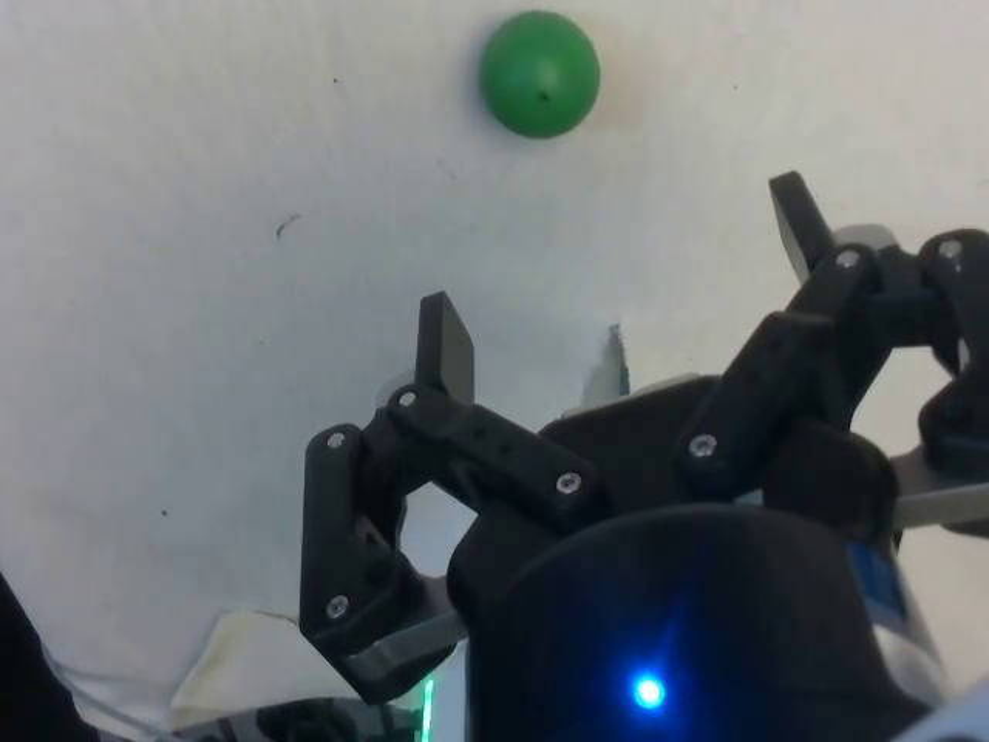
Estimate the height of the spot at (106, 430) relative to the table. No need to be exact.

Its height is 0 inches.

